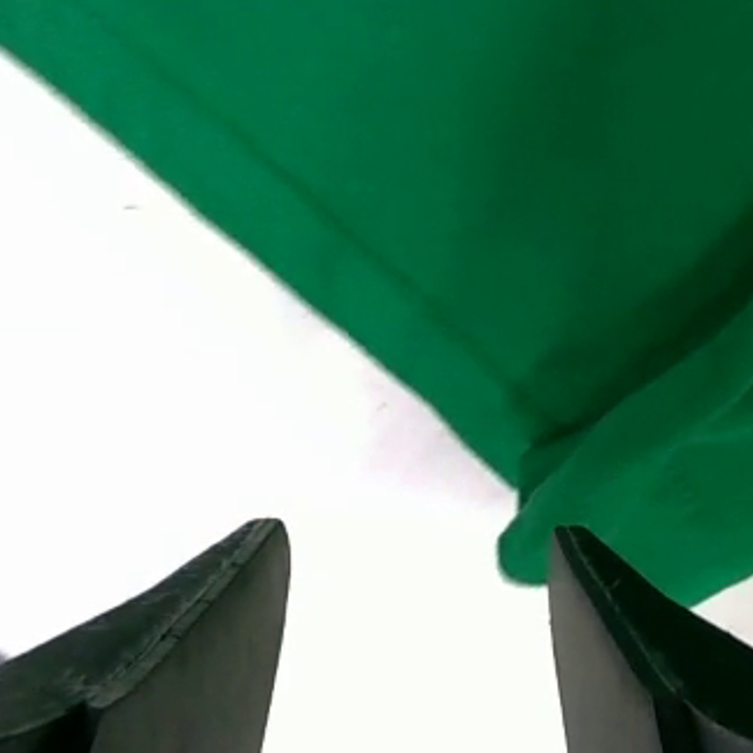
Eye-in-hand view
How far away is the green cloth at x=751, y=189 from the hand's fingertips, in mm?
84 millimeters
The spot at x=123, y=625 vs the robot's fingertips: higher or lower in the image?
lower
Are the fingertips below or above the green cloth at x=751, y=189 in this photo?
below
